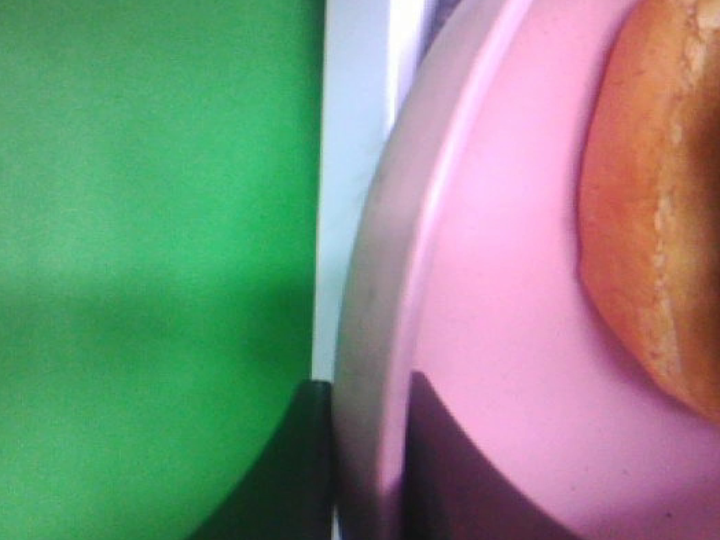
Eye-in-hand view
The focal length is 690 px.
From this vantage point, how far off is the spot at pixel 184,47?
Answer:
150 mm.
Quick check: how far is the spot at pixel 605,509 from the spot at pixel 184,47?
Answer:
134 mm.
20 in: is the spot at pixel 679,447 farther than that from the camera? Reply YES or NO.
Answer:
NO.
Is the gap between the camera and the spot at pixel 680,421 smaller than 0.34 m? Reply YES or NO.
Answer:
YES.
